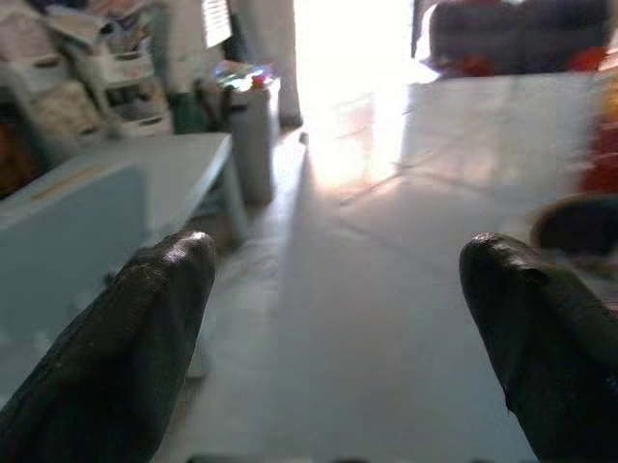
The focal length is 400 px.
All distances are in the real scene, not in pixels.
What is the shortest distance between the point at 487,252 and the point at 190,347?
70 millimetres

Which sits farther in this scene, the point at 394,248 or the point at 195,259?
the point at 394,248

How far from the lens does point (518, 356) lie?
7.4 centimetres

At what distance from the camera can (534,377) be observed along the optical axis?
0.229 ft

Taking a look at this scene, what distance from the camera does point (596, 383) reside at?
5.8cm

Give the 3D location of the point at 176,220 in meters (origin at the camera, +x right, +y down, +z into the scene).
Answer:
(-0.307, -0.026, 0.886)

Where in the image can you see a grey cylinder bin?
[253, 135]

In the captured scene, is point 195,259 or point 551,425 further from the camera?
point 195,259

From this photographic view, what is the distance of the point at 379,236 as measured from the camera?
317mm

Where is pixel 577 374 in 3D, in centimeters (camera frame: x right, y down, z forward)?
(4.1, 2.2, 6.0)

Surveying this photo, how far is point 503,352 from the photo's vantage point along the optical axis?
0.079 meters

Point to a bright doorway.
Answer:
(352,47)

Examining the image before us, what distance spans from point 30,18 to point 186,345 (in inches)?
59.89

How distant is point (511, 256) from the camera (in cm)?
8.3

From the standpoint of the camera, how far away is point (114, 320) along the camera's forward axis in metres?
0.061

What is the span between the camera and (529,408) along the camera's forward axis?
72mm

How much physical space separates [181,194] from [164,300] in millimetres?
931

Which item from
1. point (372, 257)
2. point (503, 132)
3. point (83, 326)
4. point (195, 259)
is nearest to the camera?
point (83, 326)

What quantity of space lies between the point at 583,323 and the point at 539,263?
0.058 feet
